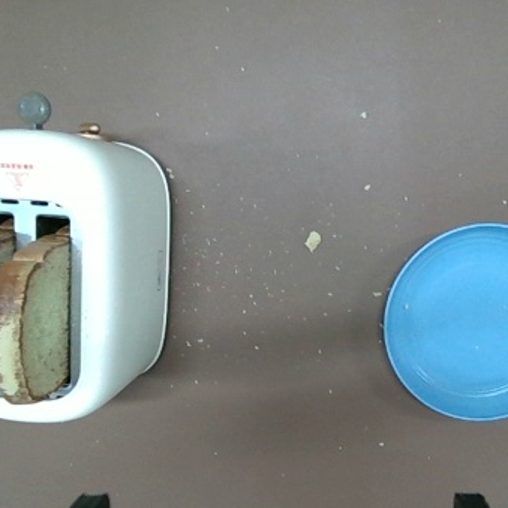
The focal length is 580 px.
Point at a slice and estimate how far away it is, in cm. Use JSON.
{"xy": [32, 291], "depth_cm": 36.8}
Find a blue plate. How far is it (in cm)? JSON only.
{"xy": [484, 321], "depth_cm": 58.9}
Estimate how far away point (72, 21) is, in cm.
54.8
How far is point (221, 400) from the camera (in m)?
0.606
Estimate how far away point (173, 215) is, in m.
0.576
